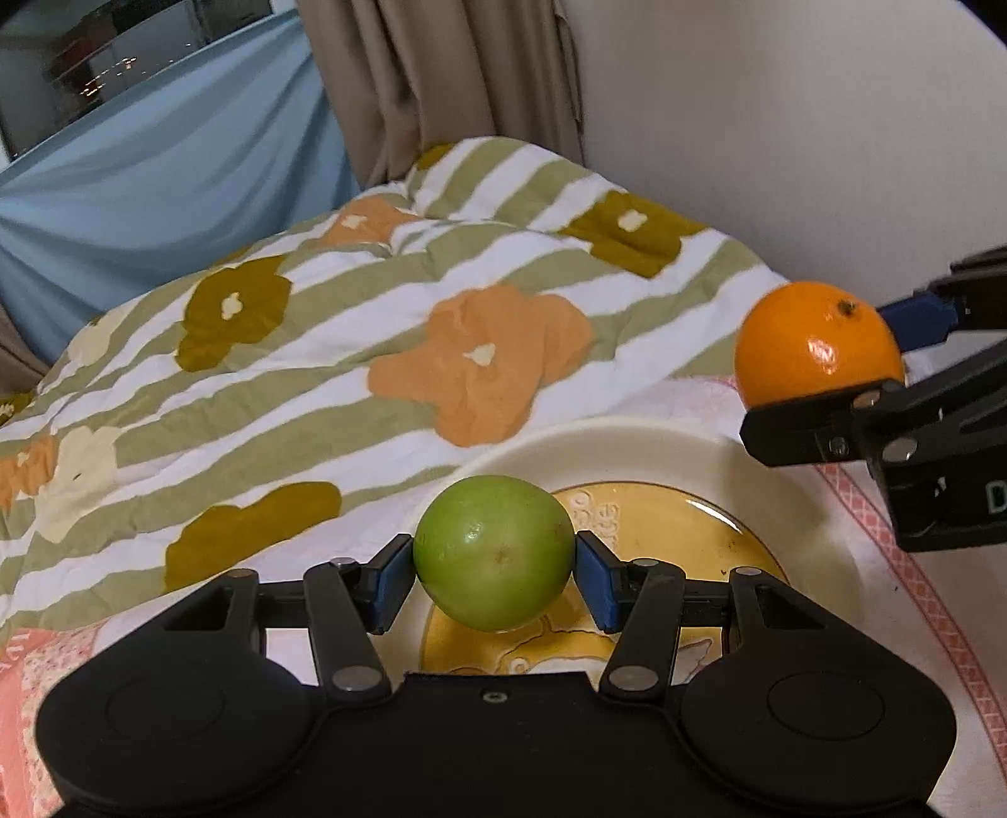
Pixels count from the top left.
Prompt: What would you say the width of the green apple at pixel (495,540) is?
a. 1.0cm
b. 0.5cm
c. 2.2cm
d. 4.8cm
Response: d. 4.8cm

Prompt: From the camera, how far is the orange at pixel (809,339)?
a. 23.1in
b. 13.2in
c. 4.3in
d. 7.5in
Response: c. 4.3in

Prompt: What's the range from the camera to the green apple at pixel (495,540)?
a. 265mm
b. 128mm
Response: b. 128mm

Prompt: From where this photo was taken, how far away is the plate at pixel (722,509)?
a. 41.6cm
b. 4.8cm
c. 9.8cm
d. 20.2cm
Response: d. 20.2cm

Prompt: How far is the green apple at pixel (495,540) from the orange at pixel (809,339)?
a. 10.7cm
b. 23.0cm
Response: a. 10.7cm

